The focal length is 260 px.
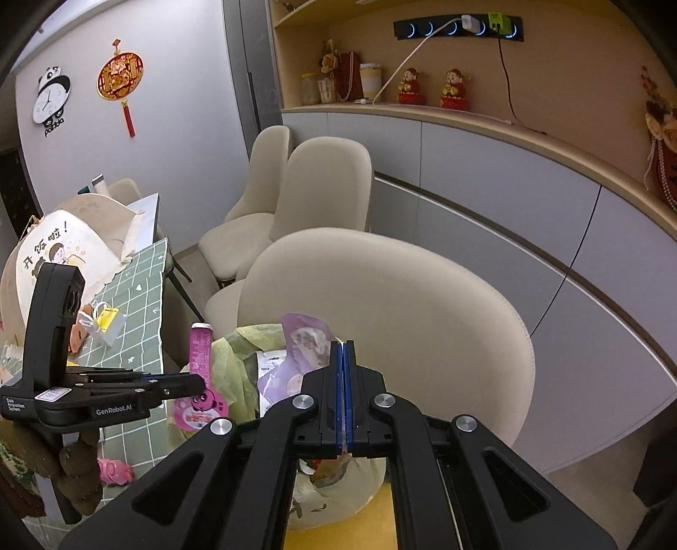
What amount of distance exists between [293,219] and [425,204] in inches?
17.00

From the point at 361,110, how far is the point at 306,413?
79.2cm

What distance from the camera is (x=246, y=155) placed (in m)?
1.820

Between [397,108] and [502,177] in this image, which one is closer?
[502,177]

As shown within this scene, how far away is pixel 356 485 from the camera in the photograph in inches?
7.09

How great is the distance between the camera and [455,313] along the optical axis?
210 mm

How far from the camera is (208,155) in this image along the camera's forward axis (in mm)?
1652

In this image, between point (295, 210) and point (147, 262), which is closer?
point (147, 262)

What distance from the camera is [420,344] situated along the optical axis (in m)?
0.231

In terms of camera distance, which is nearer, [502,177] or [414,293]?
[414,293]

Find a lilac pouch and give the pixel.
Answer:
(296,359)

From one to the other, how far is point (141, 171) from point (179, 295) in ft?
3.287

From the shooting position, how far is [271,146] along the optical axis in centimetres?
104.4

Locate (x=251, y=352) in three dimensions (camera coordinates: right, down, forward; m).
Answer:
(-0.110, 0.086, 0.310)

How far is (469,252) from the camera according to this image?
0.573m

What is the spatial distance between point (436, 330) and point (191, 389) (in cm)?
22.0

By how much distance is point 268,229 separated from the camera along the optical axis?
1.181 metres

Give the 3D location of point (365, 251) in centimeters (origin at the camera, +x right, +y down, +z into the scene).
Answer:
(2.6, -3.3, 25.4)
